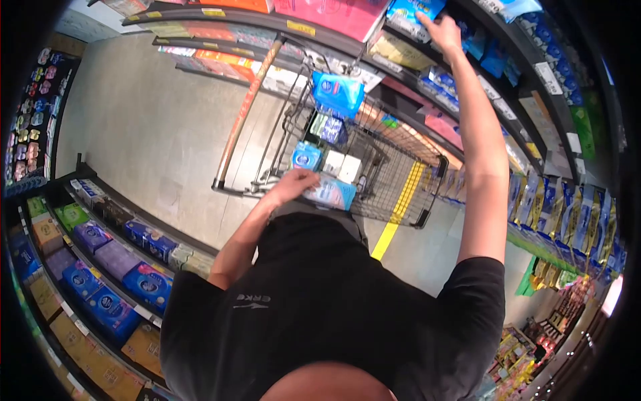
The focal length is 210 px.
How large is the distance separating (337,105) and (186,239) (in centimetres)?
147.8

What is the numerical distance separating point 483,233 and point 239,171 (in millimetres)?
1355

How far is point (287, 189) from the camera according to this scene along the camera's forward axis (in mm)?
446

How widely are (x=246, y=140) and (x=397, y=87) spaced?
982mm

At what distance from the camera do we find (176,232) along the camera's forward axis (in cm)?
135.6

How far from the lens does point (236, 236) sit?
0.40 m

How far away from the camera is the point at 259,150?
4.304 feet

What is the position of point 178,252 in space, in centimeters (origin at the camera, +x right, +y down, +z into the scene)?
(-98.2, 36.8, 115.3)

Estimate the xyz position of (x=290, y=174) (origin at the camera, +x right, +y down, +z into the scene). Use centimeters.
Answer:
(-6.6, -5.7, 46.4)

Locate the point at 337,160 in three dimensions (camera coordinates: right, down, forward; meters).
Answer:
(0.058, -0.127, 0.656)

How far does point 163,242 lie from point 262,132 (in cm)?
106.3

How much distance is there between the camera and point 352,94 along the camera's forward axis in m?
0.54

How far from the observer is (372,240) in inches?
58.94

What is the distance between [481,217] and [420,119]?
0.84m

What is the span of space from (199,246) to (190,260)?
198 mm

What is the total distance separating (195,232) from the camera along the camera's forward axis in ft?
4.62

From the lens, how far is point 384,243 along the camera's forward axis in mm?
1521

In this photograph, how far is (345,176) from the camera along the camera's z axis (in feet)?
2.19
